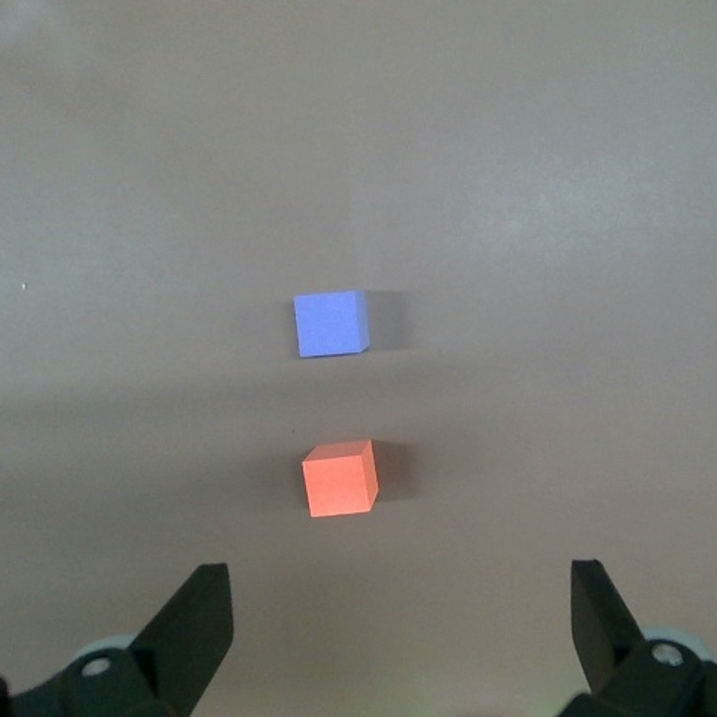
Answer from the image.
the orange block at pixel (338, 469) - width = 7 cm
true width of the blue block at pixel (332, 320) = 7 cm
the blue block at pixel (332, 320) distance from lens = 56 cm
